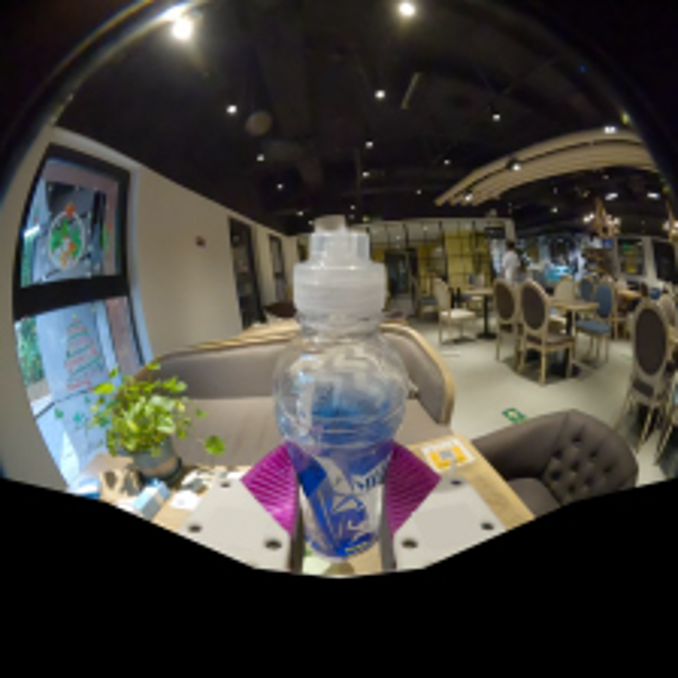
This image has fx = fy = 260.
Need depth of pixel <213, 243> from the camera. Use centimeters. 288.6 centimeters
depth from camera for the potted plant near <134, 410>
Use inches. 16.7 inches
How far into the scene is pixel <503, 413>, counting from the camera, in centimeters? 176.3 centimeters
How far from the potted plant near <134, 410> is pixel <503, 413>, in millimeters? 2254 millimeters
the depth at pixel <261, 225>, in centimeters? 469.2 centimeters
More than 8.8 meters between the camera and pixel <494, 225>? no
